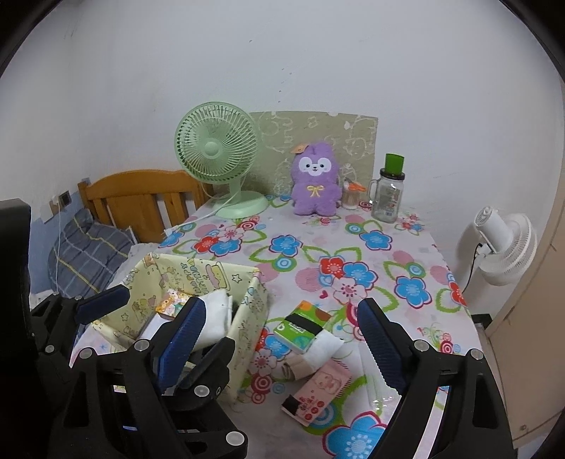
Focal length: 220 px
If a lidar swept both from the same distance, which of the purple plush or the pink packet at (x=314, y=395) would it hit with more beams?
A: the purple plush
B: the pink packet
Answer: A
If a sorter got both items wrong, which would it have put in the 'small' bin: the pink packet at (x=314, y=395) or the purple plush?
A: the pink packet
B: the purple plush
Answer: B
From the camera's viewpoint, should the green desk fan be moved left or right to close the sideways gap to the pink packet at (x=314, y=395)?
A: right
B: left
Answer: A
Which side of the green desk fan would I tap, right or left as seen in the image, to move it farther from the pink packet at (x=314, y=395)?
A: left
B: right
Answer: B
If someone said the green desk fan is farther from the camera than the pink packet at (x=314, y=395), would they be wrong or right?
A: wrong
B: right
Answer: B
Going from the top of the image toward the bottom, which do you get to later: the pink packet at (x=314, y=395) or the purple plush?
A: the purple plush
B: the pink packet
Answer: B
